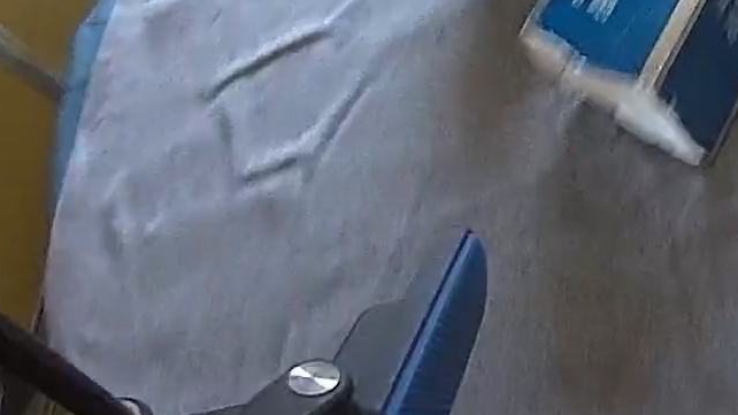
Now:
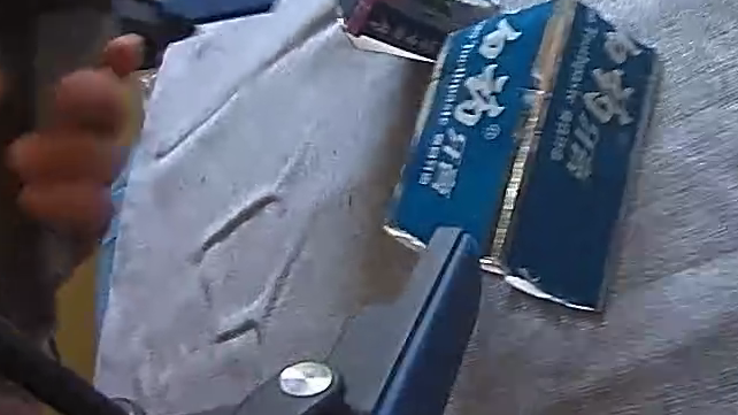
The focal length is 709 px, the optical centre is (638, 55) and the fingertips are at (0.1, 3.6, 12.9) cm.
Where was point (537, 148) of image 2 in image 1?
out of view
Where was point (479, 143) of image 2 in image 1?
out of view
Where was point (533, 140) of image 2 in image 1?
out of view
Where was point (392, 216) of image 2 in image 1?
[535, 28]
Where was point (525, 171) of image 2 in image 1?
[693, 12]
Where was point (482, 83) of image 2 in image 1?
out of view
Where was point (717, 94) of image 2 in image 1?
out of view
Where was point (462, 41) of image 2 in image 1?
out of view
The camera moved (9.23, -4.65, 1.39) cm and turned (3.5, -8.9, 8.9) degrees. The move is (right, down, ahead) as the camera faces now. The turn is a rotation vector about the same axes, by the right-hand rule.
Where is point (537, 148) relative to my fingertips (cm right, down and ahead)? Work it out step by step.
In image 1: out of view, so can't triangulate
Depth by eye ≈ 20.4 cm
Right of the camera = (x - centre x) * depth / focal length = (537 - 638) * 20.4 / 709 = -2.9 cm
Down from the camera = (y - centre y) * depth / focal length = (148 - 55) * 20.4 / 709 = 2.7 cm
From the fingertips = (right, down, depth) - fingertips = (-2.9, 2.7, 20.4) - (0.1, 3.6, 12.9) = (-3.0, -0.9, 7.5) cm
Is that point where the fingertips would close? no
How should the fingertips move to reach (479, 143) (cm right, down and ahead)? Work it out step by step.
In image 1: out of view, so can't triangulate
Depth by eye ≈ 21.2 cm
Right of the camera ≈ -4.9 cm
Down from the camera ≈ 2.7 cm
From the fingertips = (right, down, depth) - fingertips = (-4.9, 2.7, 21.2) - (0.1, 3.6, 12.9) = (-5.0, -0.9, 8.3) cm
Is that point where the fingertips would close? no
